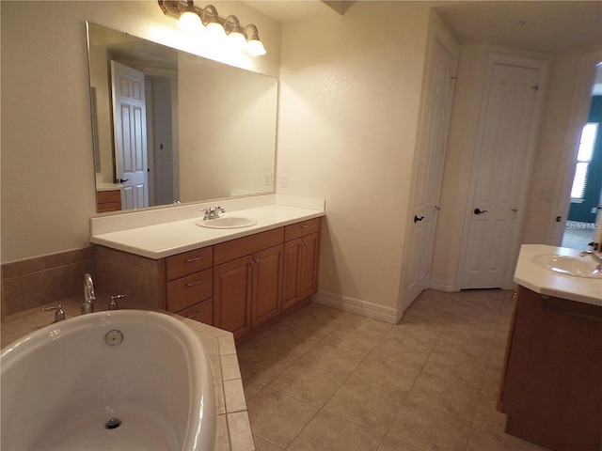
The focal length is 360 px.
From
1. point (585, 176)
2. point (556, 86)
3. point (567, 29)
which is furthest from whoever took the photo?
point (585, 176)

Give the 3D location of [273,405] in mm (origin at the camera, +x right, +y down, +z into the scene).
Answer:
(-146, 949, 1895)

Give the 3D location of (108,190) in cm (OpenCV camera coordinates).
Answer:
(-105, -19, 195)

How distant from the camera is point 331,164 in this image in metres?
2.95

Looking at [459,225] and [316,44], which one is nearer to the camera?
[316,44]

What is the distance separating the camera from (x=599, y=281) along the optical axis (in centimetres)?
161

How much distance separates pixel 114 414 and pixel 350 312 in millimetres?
1949

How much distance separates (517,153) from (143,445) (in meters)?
3.70

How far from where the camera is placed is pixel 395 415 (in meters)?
1.86

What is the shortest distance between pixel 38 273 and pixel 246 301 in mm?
1124

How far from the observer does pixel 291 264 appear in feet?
8.98

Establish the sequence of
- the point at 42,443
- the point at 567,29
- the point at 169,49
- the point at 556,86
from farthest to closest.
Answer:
the point at 556,86 > the point at 567,29 > the point at 169,49 > the point at 42,443

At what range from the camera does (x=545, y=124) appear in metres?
3.38

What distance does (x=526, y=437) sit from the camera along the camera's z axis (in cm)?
173

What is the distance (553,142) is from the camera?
3355mm

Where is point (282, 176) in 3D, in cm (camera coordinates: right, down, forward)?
(-16, -44, 321)

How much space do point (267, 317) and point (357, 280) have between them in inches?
33.9

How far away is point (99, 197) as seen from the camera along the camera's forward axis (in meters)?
1.91

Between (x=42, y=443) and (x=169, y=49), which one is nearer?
(x=42, y=443)

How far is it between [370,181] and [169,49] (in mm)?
1647

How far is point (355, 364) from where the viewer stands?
2.31 meters

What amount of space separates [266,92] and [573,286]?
2501 mm

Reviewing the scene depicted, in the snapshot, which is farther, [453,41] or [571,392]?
[453,41]
